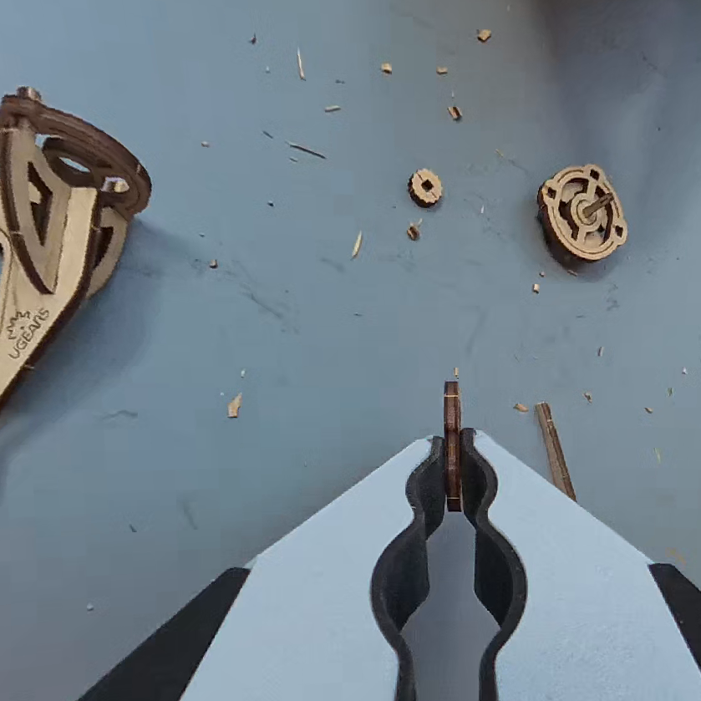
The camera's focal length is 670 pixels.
The actual distance between the wooden stick @ (x=553, y=448) and the lever-shaped wooden assembly @ (x=31, y=290) is close to 5.3 inches.
Of the round wooden hub @ (x=580, y=217) and the lever-shaped wooden assembly @ (x=31, y=290), the shallower in depth is the lever-shaped wooden assembly.
From where the picture was taken, the small gear washer @ (x=426, y=187) is about 8.0 inches away.
The wooden stick @ (x=553, y=448) has a depth from the camera of 7.6 inches.
Of pixel (x=663, y=424) and pixel (x=378, y=654), the one sitting further away is pixel (x=663, y=424).
From the round wooden hub @ (x=580, y=217) to pixel (x=378, y=654) it is 6.6 inches.
Of pixel (x=401, y=233) and pixel (x=215, y=419), the one farther from the camera is pixel (x=401, y=233).
Pixel (x=317, y=490) is at a depth of 6.8 inches.
